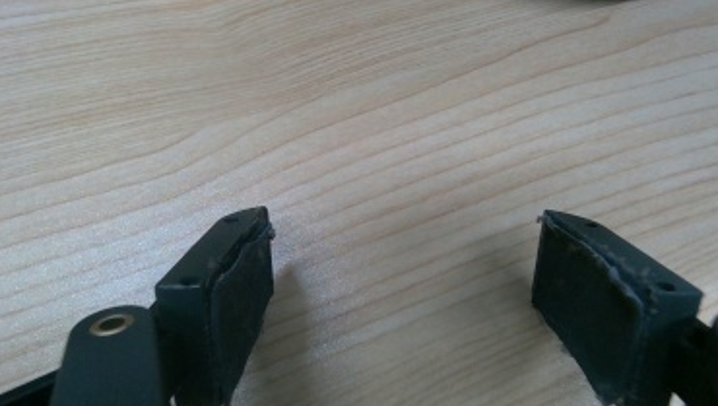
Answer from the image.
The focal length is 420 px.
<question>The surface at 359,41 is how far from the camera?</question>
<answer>Approx. 15.6 centimetres.</answer>
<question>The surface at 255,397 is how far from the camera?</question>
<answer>Approx. 9.5 centimetres.</answer>
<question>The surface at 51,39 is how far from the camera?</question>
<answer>Approx. 15.6 centimetres.</answer>
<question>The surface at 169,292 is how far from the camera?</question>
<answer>Approx. 6.6 centimetres.</answer>
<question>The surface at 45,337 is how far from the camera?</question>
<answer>Approx. 10.2 centimetres.</answer>
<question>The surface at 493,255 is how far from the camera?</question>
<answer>Approx. 11.3 centimetres.</answer>
